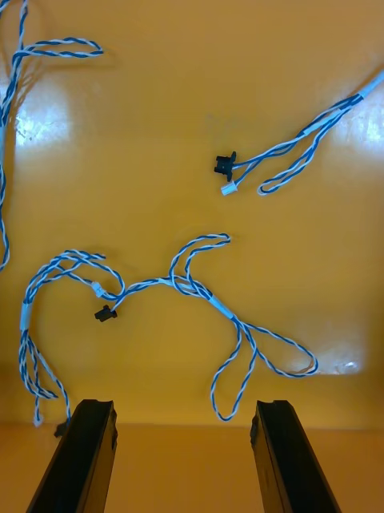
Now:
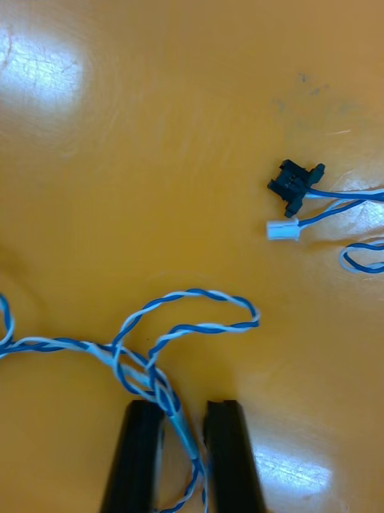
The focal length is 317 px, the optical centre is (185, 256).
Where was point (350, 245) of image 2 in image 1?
[265, 183]
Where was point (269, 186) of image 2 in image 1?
[214, 170]
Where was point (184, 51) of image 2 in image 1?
[151, 126]
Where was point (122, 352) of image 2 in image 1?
[174, 277]
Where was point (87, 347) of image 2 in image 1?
[158, 280]
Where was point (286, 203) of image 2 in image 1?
[225, 175]
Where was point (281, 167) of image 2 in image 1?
[216, 159]
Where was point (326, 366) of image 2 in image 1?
[279, 247]
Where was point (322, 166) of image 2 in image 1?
[234, 152]
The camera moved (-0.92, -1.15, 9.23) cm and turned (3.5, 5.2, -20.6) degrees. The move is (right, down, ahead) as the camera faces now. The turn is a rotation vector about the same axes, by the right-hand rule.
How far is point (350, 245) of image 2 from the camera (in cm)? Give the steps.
Same point in image 1: (265, 183)
Lens distortion: small
Corrected for the turn = (265, 183) rotated by (-3.5, -5.2, 20.6) degrees = (251, 231)
Disparity in x = 251 - 350 = -99 px
Pixels from centre = 251 - 185 = 66 px
Depth = (focal length * move right - pixels from centre * move ahead) / disparity = (317 * (-0.92) - 66 * 9.23) / (-99) = (-291.64 - 609.18) / (-99) = -900.82 / (-99) = 9.1 cm
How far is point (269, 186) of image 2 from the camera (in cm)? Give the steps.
Same point in image 1: (214, 170)
Lens distortion: small
Corrected for the turn = (214, 170) rotated by (-3.5, -5.2, 20.6) degrees = (210, 201)
Disparity in x = 210 - 269 = -59 px
Pixels from centre = 210 - 185 = 25 px
Depth = (focal length * move right - pixels from centre * move ahead) / disparity = (317 * (-0.92) - 25 * 9.23) / (-59) = (-291.64 - 230.75) / (-59) = -522.39 / (-59) = 8.9 cm
